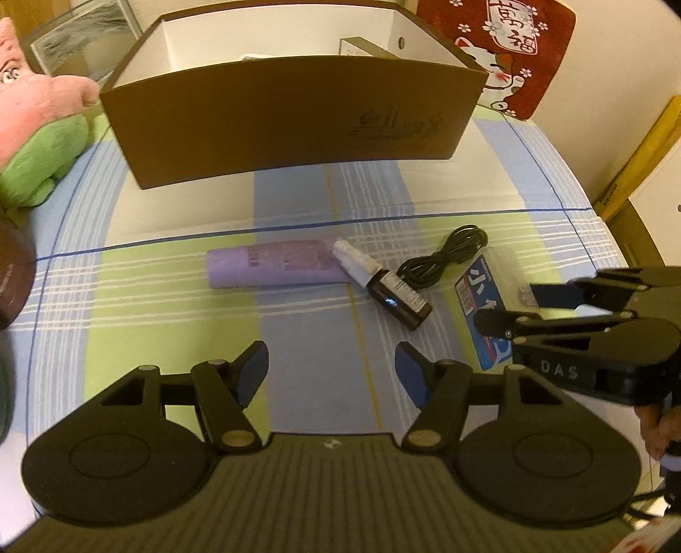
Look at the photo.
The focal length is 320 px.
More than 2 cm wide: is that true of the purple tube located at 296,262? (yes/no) yes
